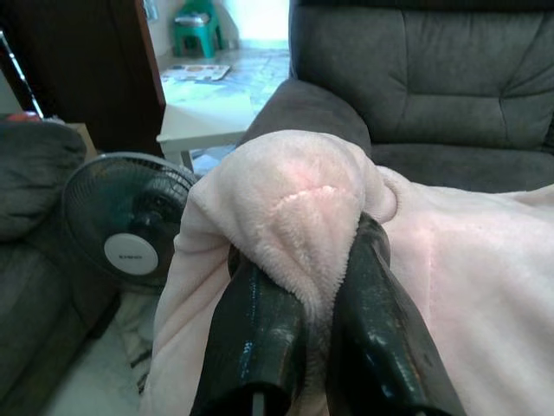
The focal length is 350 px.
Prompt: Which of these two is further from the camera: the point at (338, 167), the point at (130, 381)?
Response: point at (130, 381)

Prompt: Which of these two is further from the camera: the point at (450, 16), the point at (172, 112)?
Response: point at (172, 112)

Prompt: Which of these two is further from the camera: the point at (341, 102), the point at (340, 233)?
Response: point at (341, 102)

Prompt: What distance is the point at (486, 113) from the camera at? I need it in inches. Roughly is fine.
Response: 33

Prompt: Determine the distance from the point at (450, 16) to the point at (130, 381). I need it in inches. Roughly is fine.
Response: 45

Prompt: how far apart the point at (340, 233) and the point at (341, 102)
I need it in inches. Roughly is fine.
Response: 33

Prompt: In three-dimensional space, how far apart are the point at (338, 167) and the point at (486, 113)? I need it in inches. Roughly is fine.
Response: 37

